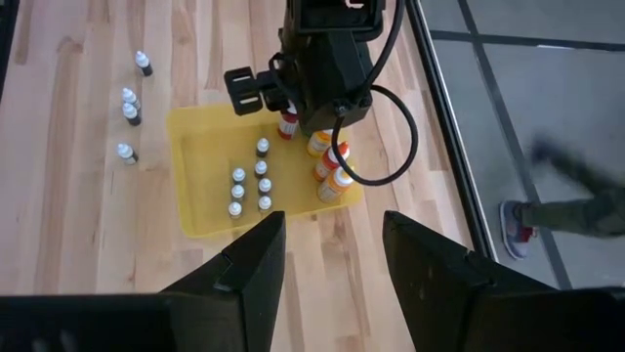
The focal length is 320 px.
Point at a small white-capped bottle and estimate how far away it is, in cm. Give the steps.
Location: (127, 153)
Edges: (118, 143), (135, 163)
Span in the image = √((135 − 118)² + (163 − 143)²) = 26 px
Physical span ≈ 3.9 cm
Depth = focal length × physical span ÷ span in the image = 320 × 3.9 ÷ 26 = 48.0 cm
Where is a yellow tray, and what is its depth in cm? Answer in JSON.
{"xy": [216, 136], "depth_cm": 51.7}
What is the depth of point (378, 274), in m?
0.500
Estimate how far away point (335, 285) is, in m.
0.480
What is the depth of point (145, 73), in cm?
52.0
